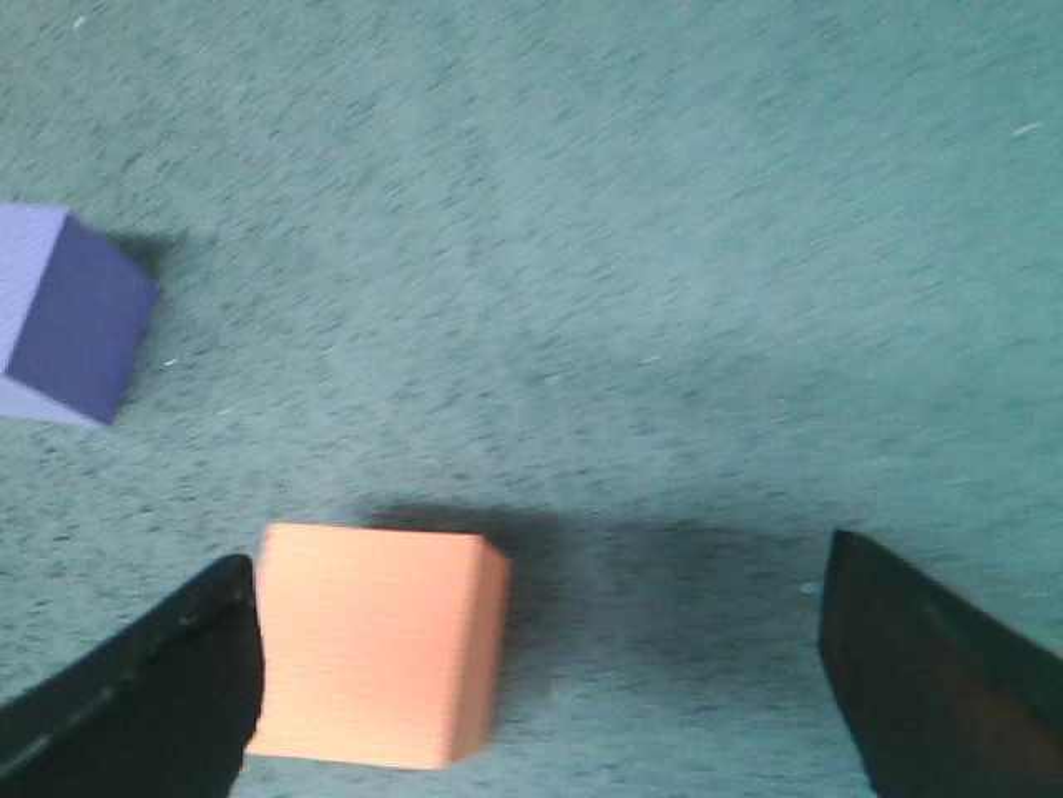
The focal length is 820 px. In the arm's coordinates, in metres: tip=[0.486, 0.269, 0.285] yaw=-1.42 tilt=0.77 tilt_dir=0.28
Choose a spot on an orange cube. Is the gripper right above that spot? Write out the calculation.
Orange cube: at (382, 622)
Going straight down, the gripper lands at: (612, 673)
Offset right in the image: about -0.057 m
Offset up in the image: about 0.011 m
Image right, in the arm's axes = (cos(yaw), sin(yaw)) = (cos(-1.42), sin(-1.42)) = (0.150, -0.989)
Image up, in the arm's axes = (-sin(yaw), cos(yaw)) = (0.989, 0.150)
Move = offset right * image right + offset up * image up = -0.057 * (0.150, -0.989) + 0.011 * (0.989, 0.150) = (0.002, 0.058) m
Target = tip + move = (0.486, 0.269) + (0.002, 0.058) = (0.488, 0.327) m
Length of the move = sqrt(0.002^2 + 0.058^2) = 0.058 m
Lined up (within 0.02 m)? 0.058 >= 0.02, so no
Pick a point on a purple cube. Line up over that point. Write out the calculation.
Purple cube: at (75, 300)
Going straight down, the gripper lands at: (612, 673)
Offset right in the image: about -0.173 m
Offset up in the image: about 0.121 m
Image right, in the arm's axes = (cos(yaw), sin(yaw)) = (cos(-1.42), sin(-1.42)) = (0.150, -0.989)
Image up, in the arm's axes = (-sin(yaw), cos(yaw)) = (0.989, 0.150)
Move = offset right * image right + offset up * image up = -0.173 * (0.150, -0.989) + 0.121 * (0.989, 0.150) = (0.094, 0.189) m
Target = tip + move = (0.486, 0.269) + (0.094, 0.189) = (0.580, 0.458) m
Length of the move = sqrt(0.094^2 + 0.189^2) = 0.211 m
Lined up to begin with (within 0.02 m)? 0.211 >= 0.02, so no
